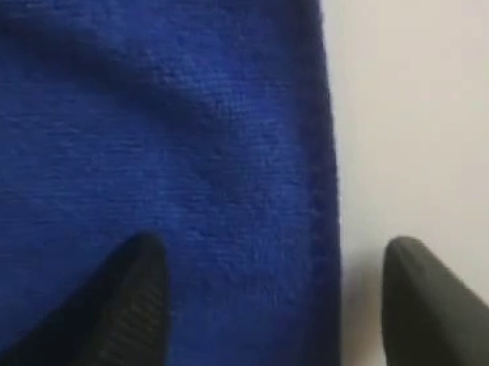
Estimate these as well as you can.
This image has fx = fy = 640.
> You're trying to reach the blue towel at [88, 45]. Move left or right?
left
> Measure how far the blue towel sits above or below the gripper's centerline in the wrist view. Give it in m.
0.045 m up
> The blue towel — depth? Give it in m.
0.113 m
